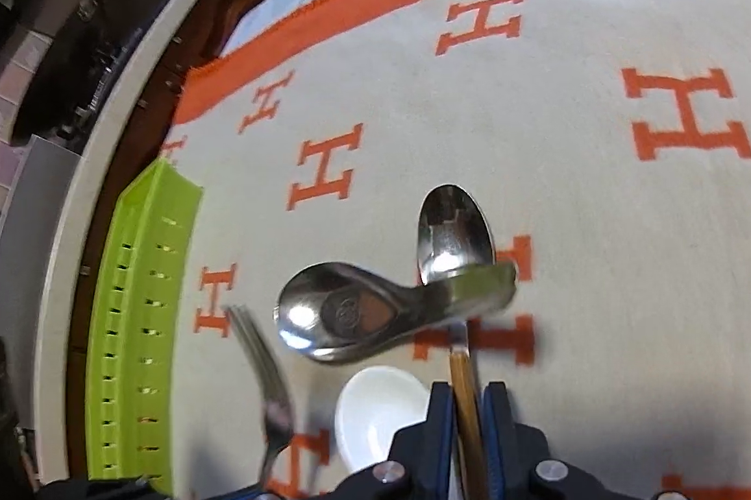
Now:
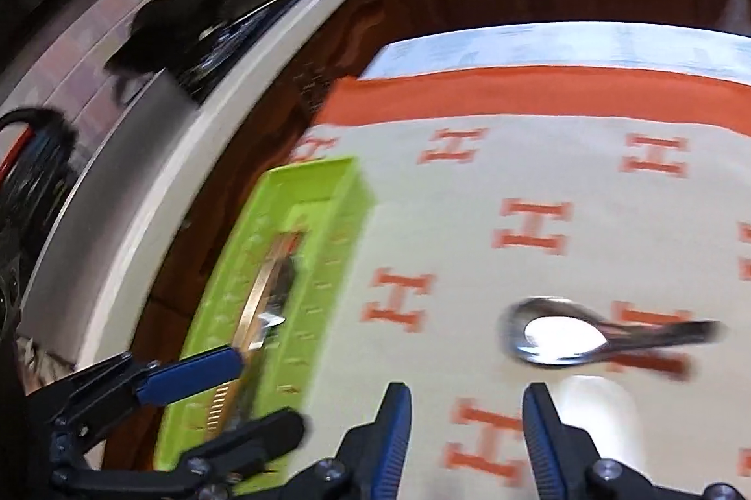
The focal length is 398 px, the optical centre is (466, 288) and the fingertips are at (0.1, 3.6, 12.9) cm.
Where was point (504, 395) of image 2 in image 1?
[300, 403]
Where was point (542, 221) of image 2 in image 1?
[333, 158]
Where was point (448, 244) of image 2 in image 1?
[250, 220]
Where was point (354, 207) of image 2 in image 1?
[178, 207]
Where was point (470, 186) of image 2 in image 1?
[274, 142]
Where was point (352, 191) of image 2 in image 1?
[162, 193]
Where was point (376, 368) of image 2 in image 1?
[205, 382]
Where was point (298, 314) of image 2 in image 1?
[139, 340]
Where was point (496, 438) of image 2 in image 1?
[299, 460]
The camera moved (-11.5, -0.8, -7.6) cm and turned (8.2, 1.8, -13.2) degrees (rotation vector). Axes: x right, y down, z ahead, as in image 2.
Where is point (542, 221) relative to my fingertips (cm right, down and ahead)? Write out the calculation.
Same point in image 1: (333, 158)
Lens distortion: small
Corrected for the turn = (333, 158) rotated by (-8.2, -1.8, 13.2) degrees = (351, 190)
Shift in x = 351 - 542 = -191 px
Pixels from centre = 351 - 466 = -115 px
Depth = (focal length * move right - pixels from centre * move ahead) / shift = (398 * (-11.5) - (-115) * (-7.6)) / (-191) = (-4577 - 874) / (-191) = -5451 / (-191) = 28.5 cm
Right of the camera: about 5.6 cm
Down from the camera: about -5.0 cm
From the fingertips = (right, down, depth) - fingertips = (5.6, -5.0, 28.5) - (0.1, 3.6, 12.9) = (5.5, -8.6, 15.6) cm
If I closed now, would that point be between the fingertips? no
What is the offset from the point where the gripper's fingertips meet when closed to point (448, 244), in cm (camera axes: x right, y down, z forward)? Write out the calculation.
Same point in image 1: (250, 220)
Lens distortion: too large to triangulate
Estimated depth: about 29.1 cm
Right of the camera = (x - centre x) * depth / focal length = (448 - 466) * 29.1 / 398 = -1.3 cm
Down from the camera = (y - centre y) * depth / focal length = (244 - 288) * 29.1 / 398 = -3.2 cm
From the fingertips = (right, down, depth) - fingertips = (-1.3, -3.2, 29.1) - (0.1, 3.6, 12.9) = (-1.4, -6.8, 16.2) cm
If I closed now, would that point be between the fingertips? no
